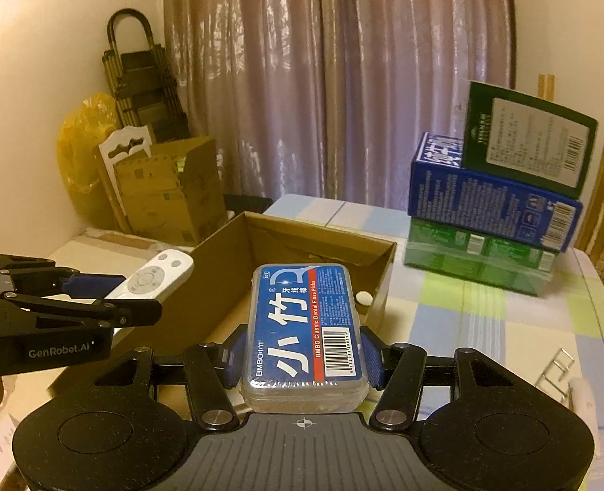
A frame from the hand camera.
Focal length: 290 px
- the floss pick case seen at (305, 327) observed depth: 12.4 cm
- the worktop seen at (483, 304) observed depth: 40.1 cm
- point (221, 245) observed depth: 37.9 cm
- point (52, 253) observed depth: 115.8 cm
